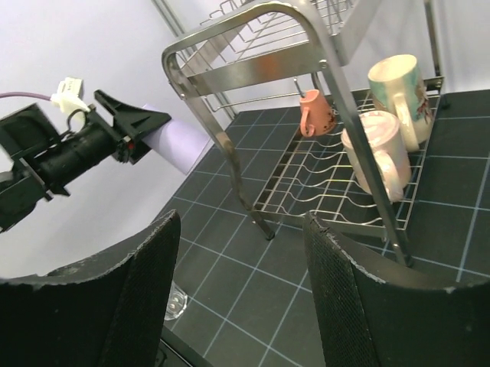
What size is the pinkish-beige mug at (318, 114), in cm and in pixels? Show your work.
Actual span ≈ 9.8 cm
Edges: (318, 89), (318, 134)
Span in pixels = 134 − 89 = 45 px
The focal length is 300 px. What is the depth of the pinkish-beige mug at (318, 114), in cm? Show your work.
Depth = focal length × actual span ÷ span in pixels = 300 × 9.8 ÷ 45 = 65.3 cm
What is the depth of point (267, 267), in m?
0.578
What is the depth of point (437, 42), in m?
0.544
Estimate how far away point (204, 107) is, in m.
0.396
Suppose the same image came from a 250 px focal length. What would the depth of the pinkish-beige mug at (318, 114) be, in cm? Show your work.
Depth = focal length × actual span ÷ span in pixels = 250 × 9.8 ÷ 45 = 54.4 cm
